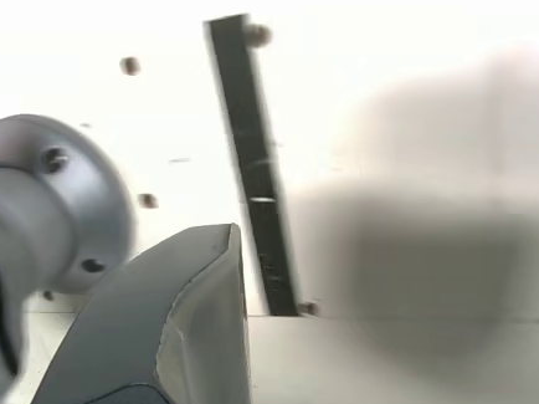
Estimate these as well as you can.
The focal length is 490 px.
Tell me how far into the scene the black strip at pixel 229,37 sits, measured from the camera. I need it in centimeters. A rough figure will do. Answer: Measured from the camera, the black strip at pixel 229,37 is 20 cm away.
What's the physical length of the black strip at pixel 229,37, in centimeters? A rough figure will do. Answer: The real-world length of the black strip at pixel 229,37 comes to approximately 15 cm.
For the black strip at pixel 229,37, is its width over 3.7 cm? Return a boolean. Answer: False
